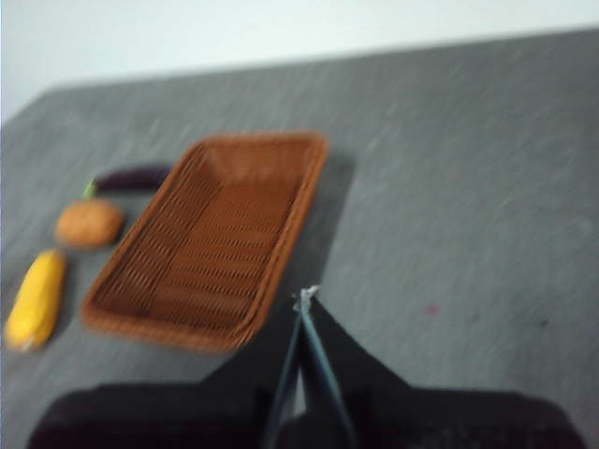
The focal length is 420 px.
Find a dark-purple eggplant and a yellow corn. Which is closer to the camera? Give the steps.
Dark-purple eggplant: at (126, 179), depth: about 59.7 cm
Yellow corn: at (36, 298), depth: about 46.4 cm
Compare the depths: 46.4 < 59.7
Answer: yellow corn
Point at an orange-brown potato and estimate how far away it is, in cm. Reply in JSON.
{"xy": [89, 224], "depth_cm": 51.9}
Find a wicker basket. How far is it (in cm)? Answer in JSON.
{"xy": [211, 238], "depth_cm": 50.1}
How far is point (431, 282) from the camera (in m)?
0.401
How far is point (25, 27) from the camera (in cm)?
84.8
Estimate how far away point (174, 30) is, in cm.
78.4
